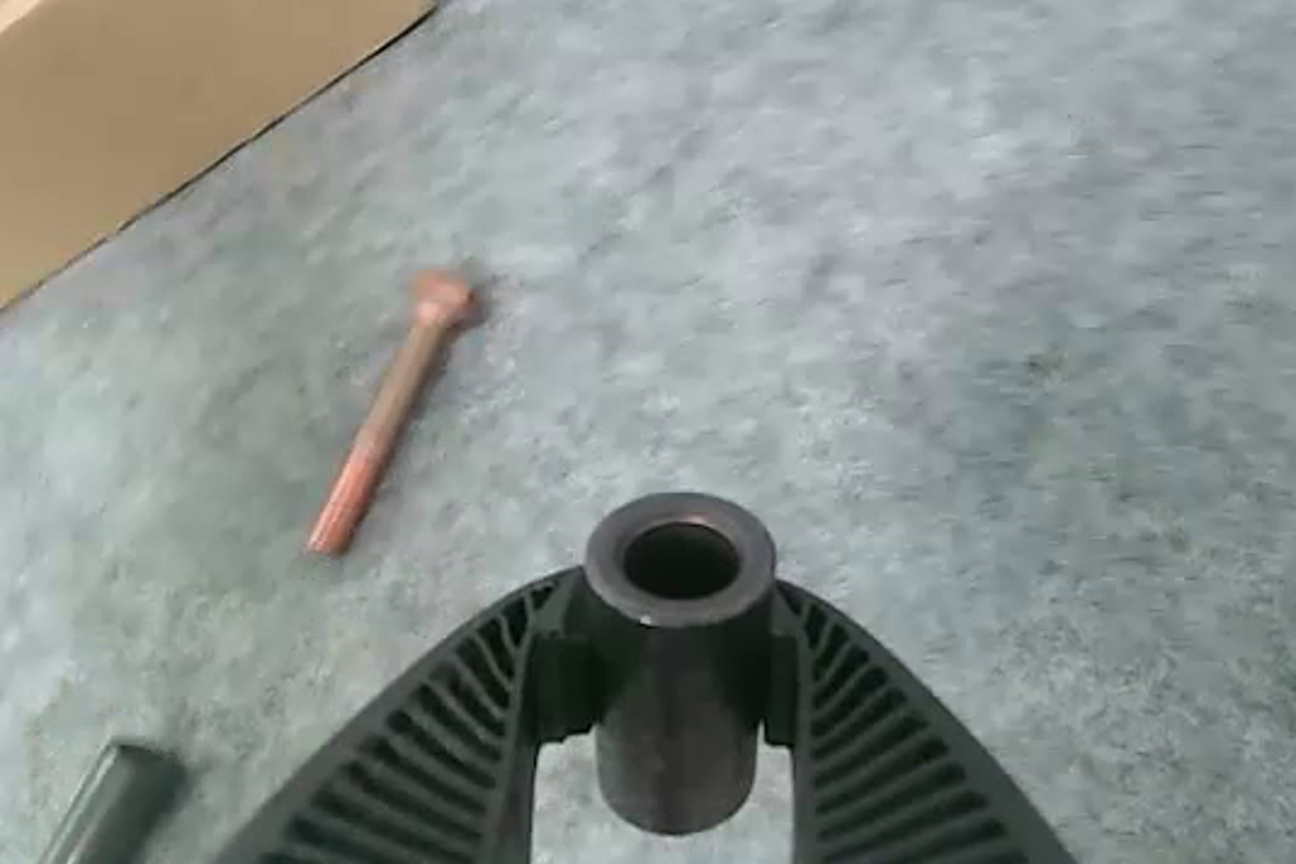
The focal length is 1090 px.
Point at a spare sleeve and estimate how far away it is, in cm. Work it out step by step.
Position in the image: (110, 821)
Edge pixels: (72, 804), (143, 846)
Apparent size = sqrt((143 - 72)^2 + (846 - 804)^2) = 82 px
Real size: about 1.8 cm
Depth = focal length * real size / apparent size = 1090 * 1.8 / 82 = 23.9 cm
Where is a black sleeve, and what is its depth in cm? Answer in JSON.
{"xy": [675, 656], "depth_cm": 11.0}
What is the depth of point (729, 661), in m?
0.113
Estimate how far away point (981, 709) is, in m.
0.213
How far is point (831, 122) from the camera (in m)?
0.261
